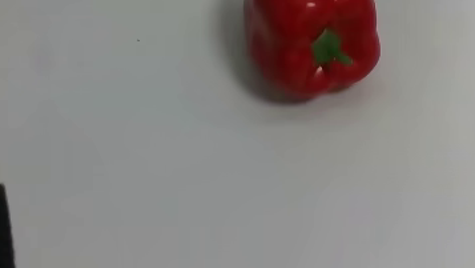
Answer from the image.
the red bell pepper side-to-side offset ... 26 millimetres right.
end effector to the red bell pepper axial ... 305 millimetres.
